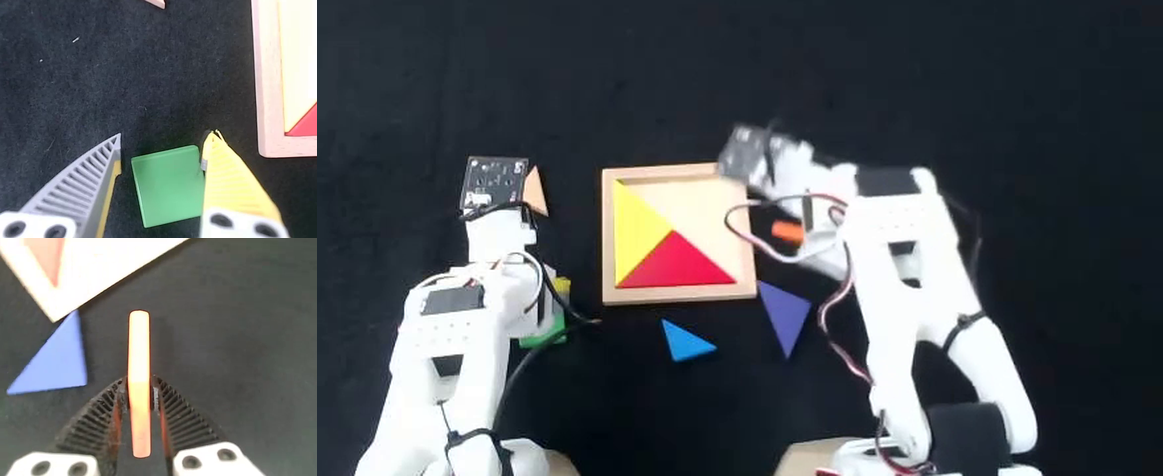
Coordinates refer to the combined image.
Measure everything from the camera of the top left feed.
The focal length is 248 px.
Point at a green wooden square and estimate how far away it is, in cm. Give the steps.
Location: (168, 183)
Edge pixels: (163, 151), (177, 220)
Size in the image = √((177 − 163)² + (220 − 151)²) = 70 px
True size ≈ 3.5 cm
Distance = focal length × true size / size in the image = 248 × 3.5 / 70 = 12.4 cm
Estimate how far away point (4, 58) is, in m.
0.135
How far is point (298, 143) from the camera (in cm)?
12.8
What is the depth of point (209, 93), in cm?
13.2
